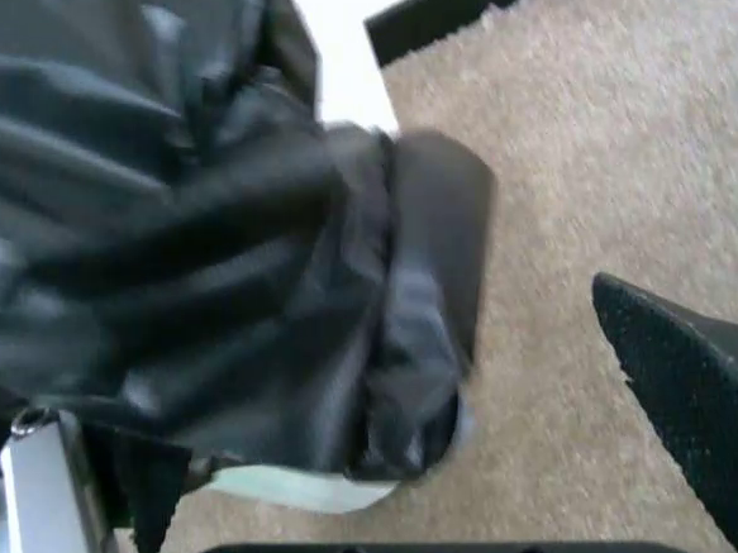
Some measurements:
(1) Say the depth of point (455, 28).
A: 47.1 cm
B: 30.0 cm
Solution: A: 47.1 cm
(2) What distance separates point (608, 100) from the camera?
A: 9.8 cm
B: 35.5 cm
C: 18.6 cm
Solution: B: 35.5 cm
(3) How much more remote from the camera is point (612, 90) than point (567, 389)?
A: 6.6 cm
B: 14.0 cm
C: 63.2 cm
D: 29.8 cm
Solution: A: 6.6 cm
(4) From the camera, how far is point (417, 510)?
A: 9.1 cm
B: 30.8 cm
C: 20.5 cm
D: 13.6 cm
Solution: B: 30.8 cm
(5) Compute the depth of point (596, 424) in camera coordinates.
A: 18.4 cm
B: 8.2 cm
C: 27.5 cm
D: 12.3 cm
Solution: C: 27.5 cm
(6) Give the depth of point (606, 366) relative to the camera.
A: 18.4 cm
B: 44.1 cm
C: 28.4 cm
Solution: C: 28.4 cm
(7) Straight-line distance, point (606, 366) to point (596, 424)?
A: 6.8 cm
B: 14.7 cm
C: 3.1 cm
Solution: C: 3.1 cm
